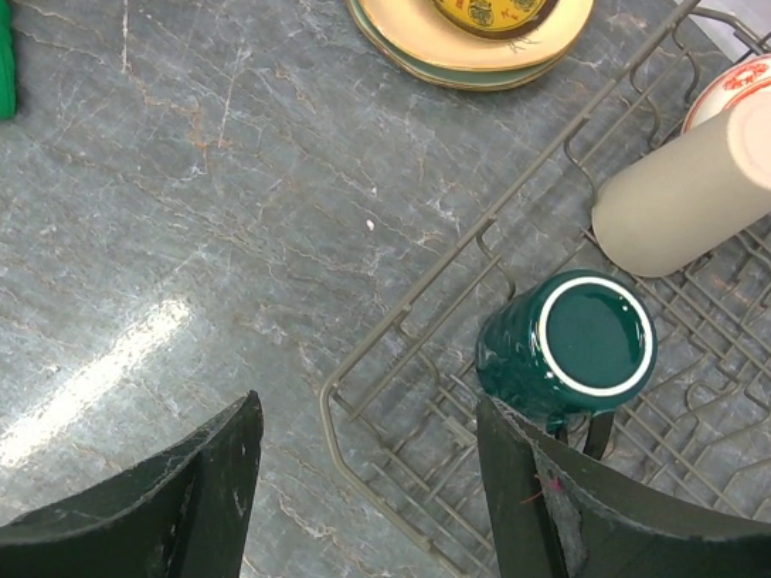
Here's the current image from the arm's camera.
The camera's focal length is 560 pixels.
[request] Between saying the beige cup is on the photo's right and saying it is on the photo's left, which is accurate, the second or the first?
[reply] The first
[request] To nest the dark green mug onto the beige cup, which horizontal direction must the dark green mug move as the camera sees it: right or left?
[reply] Right
[request] If the gripper sweeps from the far right of the camera view to the far left, does it pass the dark green mug before or after passing its current position?
[reply] Before
